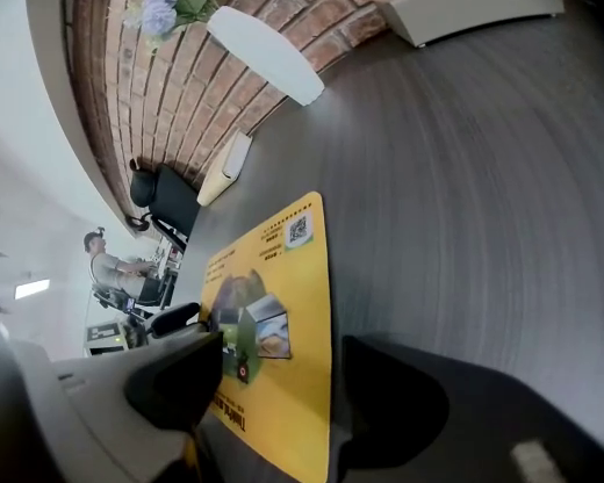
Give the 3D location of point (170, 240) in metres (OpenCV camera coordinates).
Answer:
(-0.937, -0.014, 1.056)

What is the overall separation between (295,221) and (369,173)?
8.2cm

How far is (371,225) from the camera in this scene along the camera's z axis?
0.119 meters

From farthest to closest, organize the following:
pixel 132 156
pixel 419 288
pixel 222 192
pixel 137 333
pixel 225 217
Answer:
1. pixel 132 156
2. pixel 222 192
3. pixel 225 217
4. pixel 137 333
5. pixel 419 288

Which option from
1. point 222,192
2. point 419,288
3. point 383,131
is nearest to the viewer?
point 419,288

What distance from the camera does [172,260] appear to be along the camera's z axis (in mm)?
1573

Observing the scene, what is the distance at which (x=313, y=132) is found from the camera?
223mm

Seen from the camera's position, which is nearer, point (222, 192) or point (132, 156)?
point (222, 192)

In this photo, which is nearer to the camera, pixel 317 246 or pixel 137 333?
pixel 317 246

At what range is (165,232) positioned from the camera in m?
0.972

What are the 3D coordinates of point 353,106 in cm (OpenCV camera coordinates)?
(6.4, -16.1, 18.1)

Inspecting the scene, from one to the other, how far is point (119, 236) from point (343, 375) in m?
4.329

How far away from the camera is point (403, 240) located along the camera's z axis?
0.328 ft

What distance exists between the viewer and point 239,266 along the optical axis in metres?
0.228

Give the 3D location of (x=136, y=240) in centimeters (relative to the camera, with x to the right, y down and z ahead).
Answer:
(-338.1, -5.7, 272.4)

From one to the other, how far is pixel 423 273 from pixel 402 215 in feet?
0.127

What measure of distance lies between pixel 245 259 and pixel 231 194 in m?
0.230

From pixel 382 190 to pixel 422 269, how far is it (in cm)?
6.2

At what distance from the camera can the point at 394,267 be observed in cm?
9.8

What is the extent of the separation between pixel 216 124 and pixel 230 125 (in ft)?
0.165

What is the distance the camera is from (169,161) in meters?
0.663

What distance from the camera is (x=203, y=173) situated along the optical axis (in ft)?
2.415

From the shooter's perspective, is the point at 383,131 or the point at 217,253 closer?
the point at 383,131
